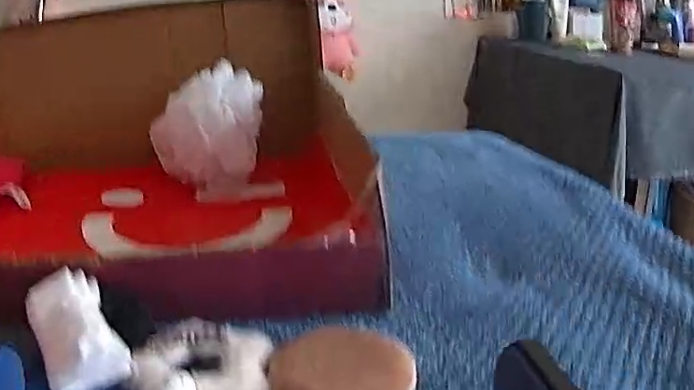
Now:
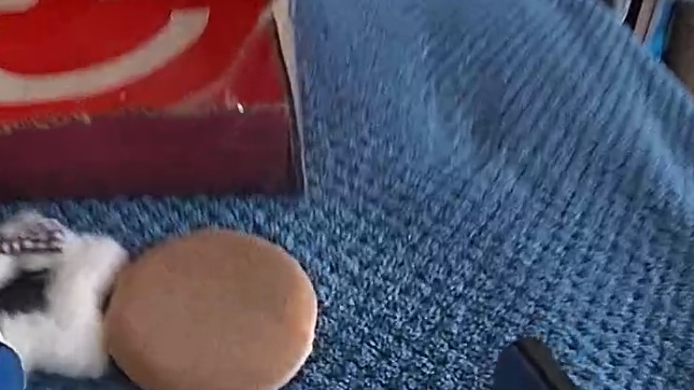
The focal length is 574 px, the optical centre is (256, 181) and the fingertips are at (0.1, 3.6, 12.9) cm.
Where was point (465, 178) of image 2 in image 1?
[497, 296]
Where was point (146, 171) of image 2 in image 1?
[280, 293]
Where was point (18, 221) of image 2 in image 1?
[188, 323]
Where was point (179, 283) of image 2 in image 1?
[316, 356]
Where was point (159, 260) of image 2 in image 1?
[298, 345]
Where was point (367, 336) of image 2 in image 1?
[449, 382]
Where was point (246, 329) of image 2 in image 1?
[369, 378]
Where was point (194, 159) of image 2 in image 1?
[315, 284]
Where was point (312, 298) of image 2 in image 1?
[410, 360]
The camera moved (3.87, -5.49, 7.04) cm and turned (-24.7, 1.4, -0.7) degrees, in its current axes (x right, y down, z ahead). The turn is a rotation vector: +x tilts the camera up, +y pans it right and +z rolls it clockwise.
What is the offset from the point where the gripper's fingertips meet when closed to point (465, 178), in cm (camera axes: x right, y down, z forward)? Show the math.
Match in image 1: (497, 296)
Lens distortion: too large to triangulate
Estimated depth ≈ 18.6 cm
Right of the camera ≈ 7.1 cm
Down from the camera ≈ -0.1 cm
From the fingertips = (right, down, depth) − fingertips = (7.1, -0.1, 18.6) − (0.1, 3.6, 12.9) = (7.0, -3.7, 5.7) cm
Between the fingers? no
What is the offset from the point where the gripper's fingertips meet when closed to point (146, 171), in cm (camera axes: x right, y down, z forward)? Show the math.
Match in image 1: (280, 293)
Lens distortion: small
With the camera's turn undone = (280, 293) rotated by (24.7, -1.4, 0.7) degrees = (266, 42)
Shift in y = 42 − 171 = -129 px
Pixels from centre = 42 − 181 = -139 px
Depth = (focal length × move down − pixels from centre × move ahead) ÷ shift = (574 × (-5.49) − (-139) × 7.04) ÷ (-129) = (-3151.26 − (-978.56)) ÷ (-129) = -2172.7 ÷ (-129) = 16.8 cm
Right of the camera = (x − centre x) × depth ÷ focal length = (146 − 256) × 16.8 ÷ 574 = -3.2 cm
Down from the camera = (y − centre y) × depth ÷ focal length = (171 − 181) × 16.8 ÷ 574 = -0.3 cm
From the fingertips = (right, down, depth) − fingertips = (-3.2, -0.3, 16.8) − (0.1, 3.6, 12.9) = (-3.3, -3.9, 3.9) cm
Between the fingers? no
